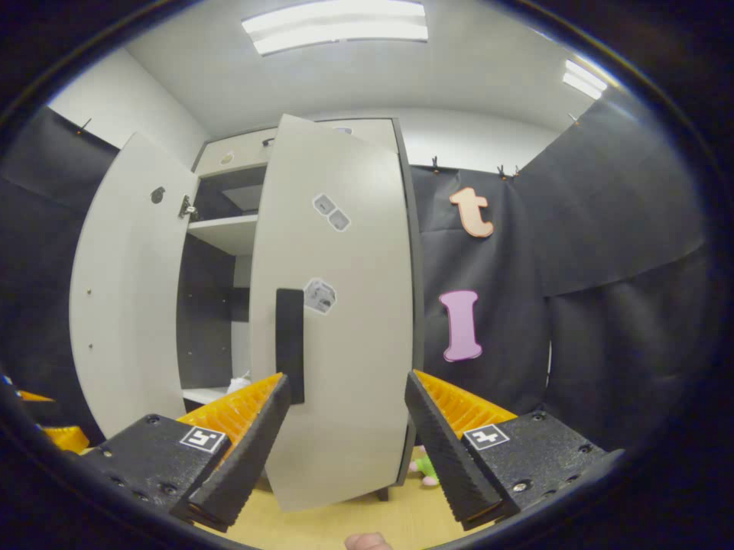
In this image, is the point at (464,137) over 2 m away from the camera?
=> Nope.
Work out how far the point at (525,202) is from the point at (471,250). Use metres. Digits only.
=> 0.440
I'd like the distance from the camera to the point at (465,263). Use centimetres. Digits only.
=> 91.1
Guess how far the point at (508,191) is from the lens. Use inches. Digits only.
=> 39.2
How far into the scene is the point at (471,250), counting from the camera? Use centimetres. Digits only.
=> 92.5
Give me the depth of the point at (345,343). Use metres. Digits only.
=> 0.320
